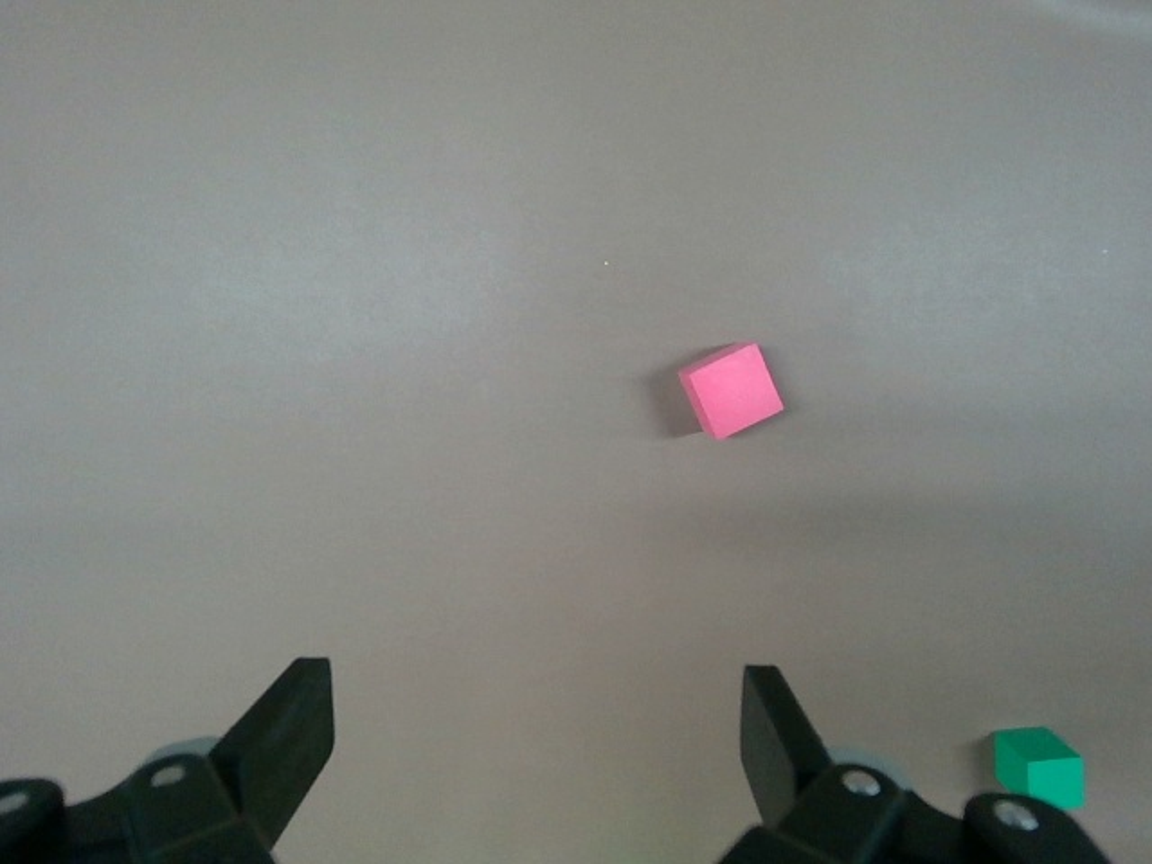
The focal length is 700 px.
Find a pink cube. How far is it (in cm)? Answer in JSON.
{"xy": [729, 387], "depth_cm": 55.6}
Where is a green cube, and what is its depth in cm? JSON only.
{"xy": [1037, 765], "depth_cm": 61.4}
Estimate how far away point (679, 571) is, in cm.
63.8
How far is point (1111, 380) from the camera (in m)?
0.617
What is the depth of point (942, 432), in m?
0.622
